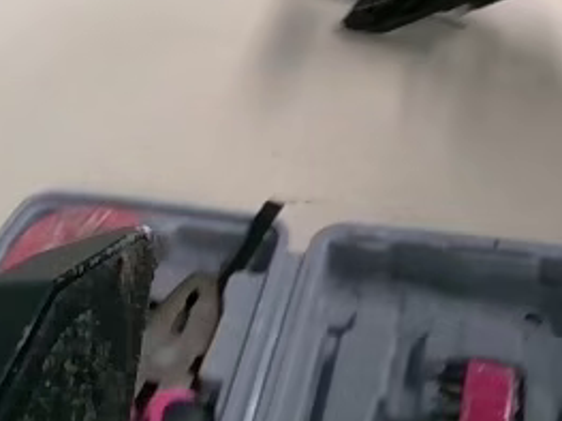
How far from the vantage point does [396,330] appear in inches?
11.89

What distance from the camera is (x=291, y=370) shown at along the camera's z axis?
11.36 inches

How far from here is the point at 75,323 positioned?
8.0cm

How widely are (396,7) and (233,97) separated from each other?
11.4 centimetres

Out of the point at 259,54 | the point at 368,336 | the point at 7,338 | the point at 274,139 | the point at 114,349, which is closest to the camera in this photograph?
the point at 7,338

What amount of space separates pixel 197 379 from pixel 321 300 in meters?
0.056

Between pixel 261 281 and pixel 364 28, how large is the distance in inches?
8.94

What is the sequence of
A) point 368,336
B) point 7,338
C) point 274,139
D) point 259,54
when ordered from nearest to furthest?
point 7,338 → point 368,336 → point 274,139 → point 259,54

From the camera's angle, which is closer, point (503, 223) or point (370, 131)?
point (503, 223)

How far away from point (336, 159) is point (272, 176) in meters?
0.032

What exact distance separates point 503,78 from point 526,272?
0.536 ft

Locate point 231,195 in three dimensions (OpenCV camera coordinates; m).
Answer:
(-0.021, -0.007, 0.384)

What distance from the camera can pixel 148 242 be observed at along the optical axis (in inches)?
4.16

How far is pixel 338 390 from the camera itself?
281mm

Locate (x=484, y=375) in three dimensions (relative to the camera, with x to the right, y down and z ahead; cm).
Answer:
(6.8, 5.5, 27.7)

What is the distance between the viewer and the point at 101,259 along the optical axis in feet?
0.293

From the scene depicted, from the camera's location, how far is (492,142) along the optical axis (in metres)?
0.402

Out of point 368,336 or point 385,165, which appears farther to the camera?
point 385,165

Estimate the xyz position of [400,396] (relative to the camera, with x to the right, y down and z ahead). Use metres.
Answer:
(0.041, 0.064, 0.287)

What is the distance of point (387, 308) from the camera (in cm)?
30.9

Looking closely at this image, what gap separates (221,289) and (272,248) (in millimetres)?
29

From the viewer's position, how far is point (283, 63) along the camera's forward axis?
476 mm

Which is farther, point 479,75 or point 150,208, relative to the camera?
point 479,75
